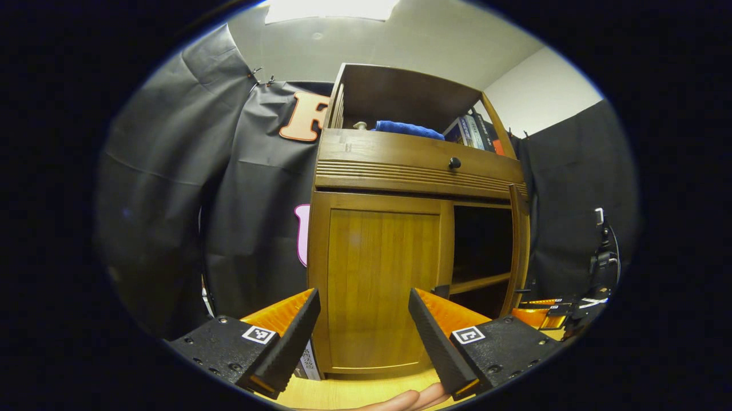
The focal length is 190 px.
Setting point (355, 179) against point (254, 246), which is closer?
point (355, 179)

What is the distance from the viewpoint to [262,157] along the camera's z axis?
59.5cm

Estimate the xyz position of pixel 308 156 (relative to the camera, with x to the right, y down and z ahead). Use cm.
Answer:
(-23.2, -24.4, 70.3)

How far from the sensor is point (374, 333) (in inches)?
11.21

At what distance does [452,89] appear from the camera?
0.525 metres

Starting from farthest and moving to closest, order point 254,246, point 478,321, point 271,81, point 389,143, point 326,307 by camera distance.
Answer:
point 271,81 → point 254,246 → point 389,143 → point 326,307 → point 478,321

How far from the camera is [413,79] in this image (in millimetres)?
519

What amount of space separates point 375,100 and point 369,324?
0.872 metres

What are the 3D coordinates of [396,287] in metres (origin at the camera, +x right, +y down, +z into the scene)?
(0.059, 0.165, 0.305)

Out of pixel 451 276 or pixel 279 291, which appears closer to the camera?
pixel 451 276

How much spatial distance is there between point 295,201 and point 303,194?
0.150 feet

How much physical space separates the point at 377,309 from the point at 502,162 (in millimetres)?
509

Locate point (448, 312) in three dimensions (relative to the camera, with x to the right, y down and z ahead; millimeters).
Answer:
(59, 83, 99)

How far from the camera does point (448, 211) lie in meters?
0.337

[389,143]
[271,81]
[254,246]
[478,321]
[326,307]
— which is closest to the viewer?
[478,321]

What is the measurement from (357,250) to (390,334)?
0.222m

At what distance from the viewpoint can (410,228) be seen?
325 mm

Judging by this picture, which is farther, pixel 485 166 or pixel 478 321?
pixel 485 166

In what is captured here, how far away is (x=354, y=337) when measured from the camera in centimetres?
27.9

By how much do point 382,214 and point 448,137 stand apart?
1.919ft

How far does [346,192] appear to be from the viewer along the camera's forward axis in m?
0.326

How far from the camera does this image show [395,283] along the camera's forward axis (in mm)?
306

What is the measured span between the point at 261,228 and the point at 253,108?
2.019 feet
